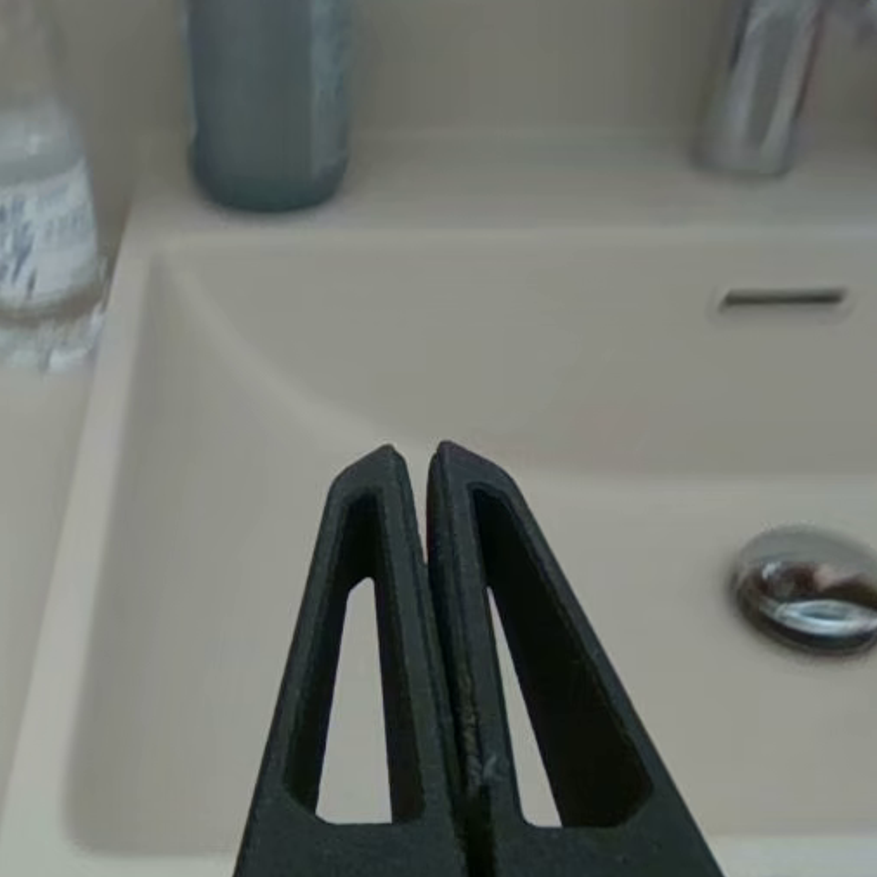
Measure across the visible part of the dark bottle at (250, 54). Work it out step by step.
Physical size ≈ 6.8 cm
Edges: (188, 54), (350, 54)
Size in pixels = 350 − 188 = 162 px
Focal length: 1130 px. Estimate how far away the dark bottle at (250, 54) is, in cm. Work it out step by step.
Depth = focal length × physical size / size in pixels = 1130 × 6.8 / 162 = 47.4 cm
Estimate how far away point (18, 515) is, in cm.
42.9
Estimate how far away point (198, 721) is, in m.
0.362
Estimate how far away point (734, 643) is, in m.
0.469
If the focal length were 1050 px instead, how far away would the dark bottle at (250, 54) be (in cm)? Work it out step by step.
Depth = focal length × physical size / size in pixels = 1050 × 6.8 / 162 = 44.1 cm
